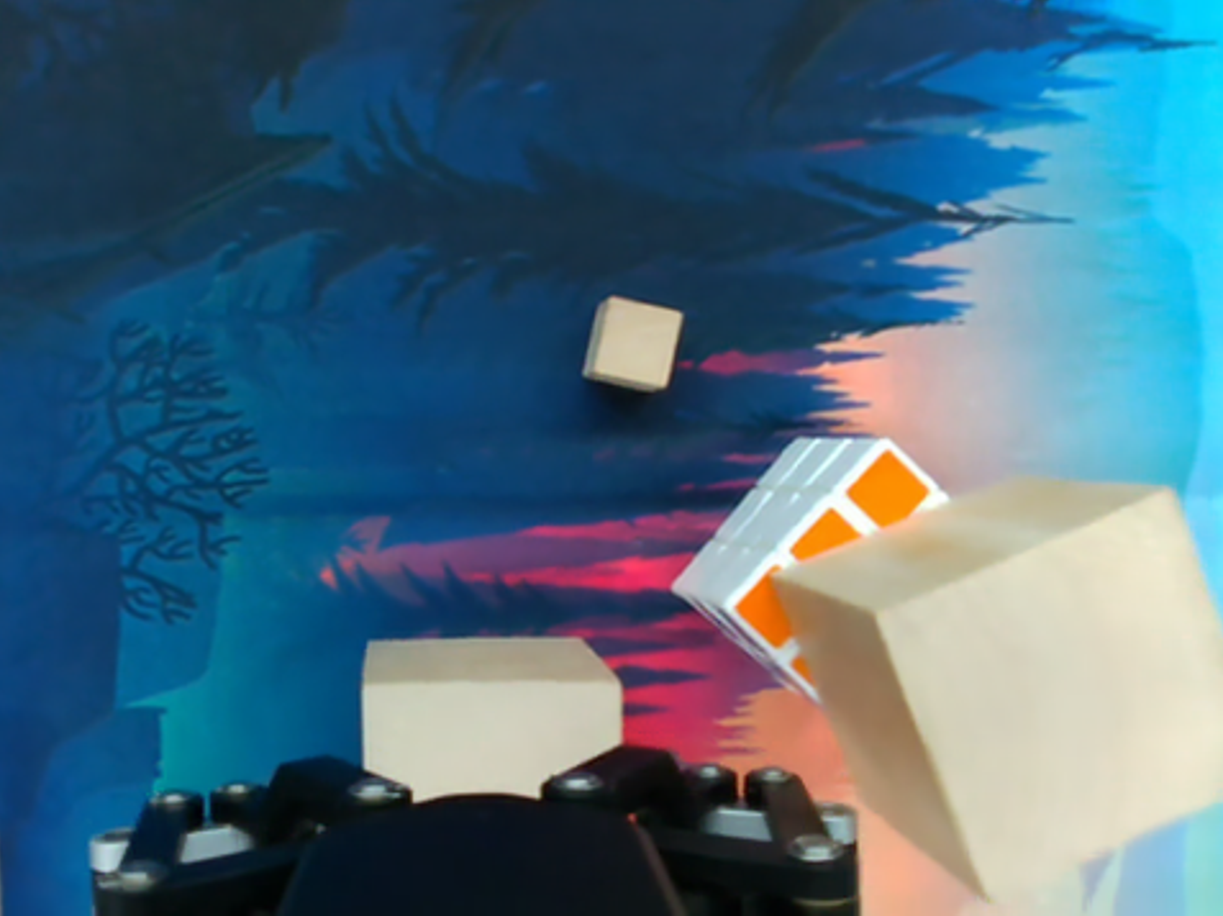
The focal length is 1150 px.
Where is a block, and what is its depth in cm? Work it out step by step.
Location: (488, 709)
Edge pixels: (362, 719), (621, 719)
Size in pixels = 621 − 362 = 259 px
Physical size ≈ 5.8 cm
Distance = focal length × physical size ÷ size in pixels = 1150 × 5.8 ÷ 259 = 25.8 cm
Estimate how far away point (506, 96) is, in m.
0.32
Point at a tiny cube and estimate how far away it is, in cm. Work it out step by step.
Location: (637, 327)
Edge pixels: (590, 335), (675, 354)
Size in pixels = √((675 − 590)² + (354 − 335)²) = 87 px
Physical size ≈ 2.3 cm
Distance = focal length × physical size ÷ size in pixels = 1150 × 2.3 ÷ 87 = 30.4 cm
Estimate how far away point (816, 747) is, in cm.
32.6
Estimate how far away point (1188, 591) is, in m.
0.21
